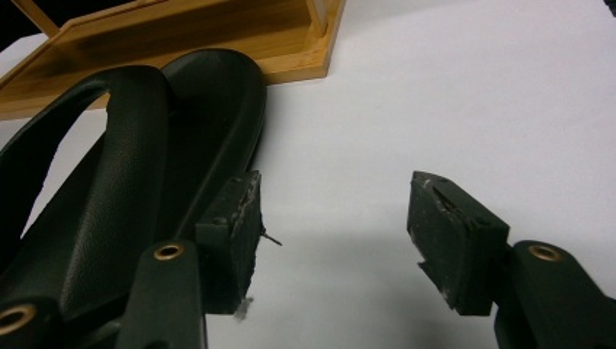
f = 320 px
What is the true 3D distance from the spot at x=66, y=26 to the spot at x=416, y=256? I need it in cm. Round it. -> 60 cm
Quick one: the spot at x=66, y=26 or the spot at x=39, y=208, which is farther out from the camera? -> the spot at x=66, y=26
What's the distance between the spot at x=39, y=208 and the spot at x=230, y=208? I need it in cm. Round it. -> 23 cm
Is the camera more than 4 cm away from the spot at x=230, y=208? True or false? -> true
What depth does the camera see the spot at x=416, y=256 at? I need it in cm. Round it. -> 12 cm
